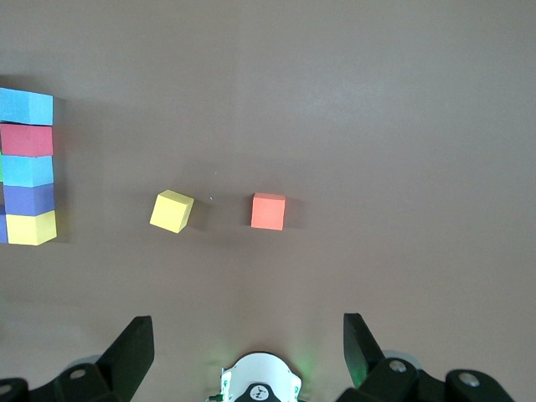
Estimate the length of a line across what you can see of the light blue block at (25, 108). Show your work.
True size ≈ 5.7 cm
Endpoints: (24, 123), (27, 92)
Apparent size = sqrt((27 - 24)^2 + (123 - 92)^2) = 31 px
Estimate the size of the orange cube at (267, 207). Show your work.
True size ≈ 6.6 cm
Endpoints: (266, 228), (269, 194)
Apparent size = sqrt((269 - 266)^2 + (228 - 194)^2) = 34 px
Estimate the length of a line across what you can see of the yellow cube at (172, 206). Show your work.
True size ≈ 7.6 cm
Endpoints: (165, 229), (177, 193)
Apparent size = sqrt((177 - 165)^2 + (229 - 193)^2) = 38 px
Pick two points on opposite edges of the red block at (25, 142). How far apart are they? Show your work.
True size ≈ 5.9 cm
Endpoints: (25, 156), (27, 125)
Apparent size = sqrt((27 - 25)^2 + (156 - 125)^2) = 31 px
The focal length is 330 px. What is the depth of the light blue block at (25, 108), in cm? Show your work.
Depth = focal length * true size / apparent size = 330 * 5.7 / 31 = 60.7 cm
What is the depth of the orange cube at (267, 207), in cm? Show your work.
Depth = focal length * true size / apparent size = 330 * 6.6 / 34 = 64.1 cm
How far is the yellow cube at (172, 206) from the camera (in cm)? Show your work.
Depth = focal length * true size / apparent size = 330 * 7.6 / 38 = 66.0 cm
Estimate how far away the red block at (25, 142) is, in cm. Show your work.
Depth = focal length * true size / apparent size = 330 * 5.9 / 31 = 62.8 cm
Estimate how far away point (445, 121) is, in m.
0.64
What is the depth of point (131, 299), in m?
0.74
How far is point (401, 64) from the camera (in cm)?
61.9
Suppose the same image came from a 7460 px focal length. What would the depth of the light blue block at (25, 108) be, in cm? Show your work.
Depth = focal length * true size / apparent size = 7460 * 5.7 / 31 = 1371.7 cm
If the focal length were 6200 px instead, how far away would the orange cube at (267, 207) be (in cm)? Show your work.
Depth = focal length * true size / apparent size = 6200 * 6.6 / 34 = 1203.5 cm
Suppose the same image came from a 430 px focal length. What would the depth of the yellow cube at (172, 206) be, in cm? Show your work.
Depth = focal length * true size / apparent size = 430 * 7.6 / 38 = 86.0 cm
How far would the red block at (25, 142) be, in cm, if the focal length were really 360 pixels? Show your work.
Depth = focal length * true size / apparent size = 360 * 5.9 / 31 = 68.5 cm
